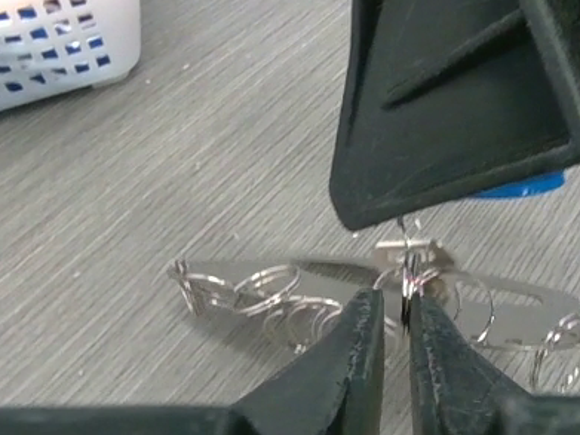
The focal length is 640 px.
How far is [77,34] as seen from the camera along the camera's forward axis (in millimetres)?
316

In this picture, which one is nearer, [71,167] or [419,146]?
[419,146]

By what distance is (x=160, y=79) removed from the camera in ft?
1.174

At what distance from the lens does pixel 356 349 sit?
104 millimetres

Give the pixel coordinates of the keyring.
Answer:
[527, 303]

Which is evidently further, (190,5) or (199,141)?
(190,5)

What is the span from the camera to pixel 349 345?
0.349 feet

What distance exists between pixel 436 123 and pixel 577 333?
15.0 cm

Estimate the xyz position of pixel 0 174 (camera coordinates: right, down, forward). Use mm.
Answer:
(-131, -20, 325)

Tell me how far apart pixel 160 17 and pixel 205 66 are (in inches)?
2.22

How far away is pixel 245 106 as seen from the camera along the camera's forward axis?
1.108ft

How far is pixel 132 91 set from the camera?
0.354 meters

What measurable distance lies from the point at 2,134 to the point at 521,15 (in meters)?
0.299

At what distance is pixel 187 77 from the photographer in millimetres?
357

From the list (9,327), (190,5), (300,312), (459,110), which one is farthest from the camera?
(190,5)

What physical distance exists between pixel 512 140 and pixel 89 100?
0.929 feet

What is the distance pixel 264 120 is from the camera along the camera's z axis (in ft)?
1.078

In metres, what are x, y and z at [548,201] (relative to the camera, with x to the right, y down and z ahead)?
(0.117, -0.008, 0.275)
